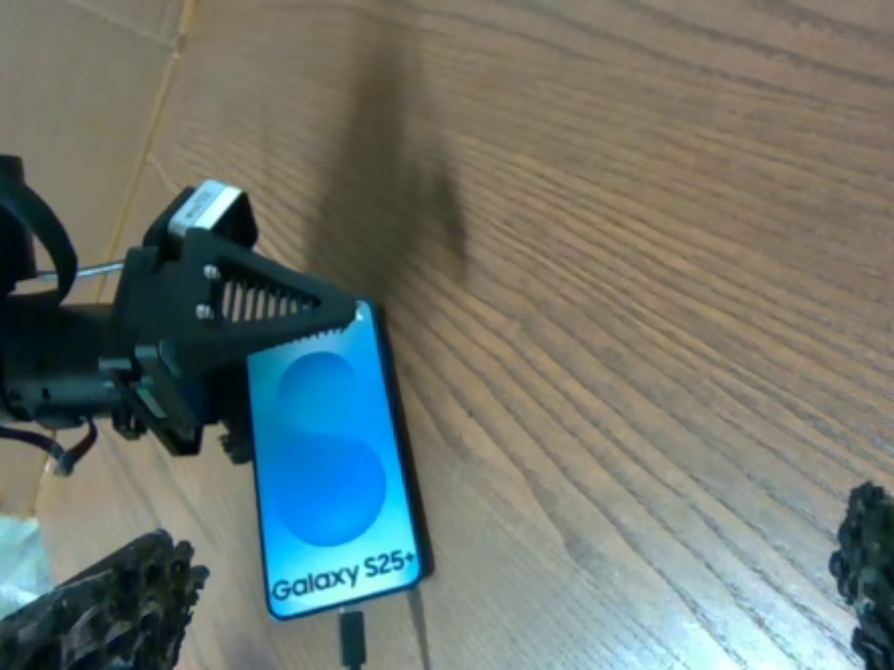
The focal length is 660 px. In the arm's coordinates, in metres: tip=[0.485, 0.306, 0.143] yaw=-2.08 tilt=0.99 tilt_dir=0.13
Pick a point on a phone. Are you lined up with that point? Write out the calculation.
Phone: pixel (340, 505)
Going straight down, the gripper lands at: (815, 550)
Error right in the image ≈ -0.204 m
Error up in the image ≈ 0.018 m
Image right, in the arm's axes = (cos(yaw), sin(yaw)) = (cos(-2.08), sin(-2.08)) = (-0.487, -0.873)
Image up, in the arm's axes = (-sin(yaw), cos(yaw)) = (0.873, -0.487)
Move = error right × image right + error up × image up = -0.204 × (-0.487, -0.873) + 0.018 × (0.873, -0.487) = (0.115, 0.169) m
New position = tip + move = (0.485, 0.306) + (0.115, 0.169) = (0.600, 0.475) m
Distance to move = √(0.115² + 0.169²) = 0.204 m
Lined up (within 0.02 m)? 0.204 ≥ 0.02, so no
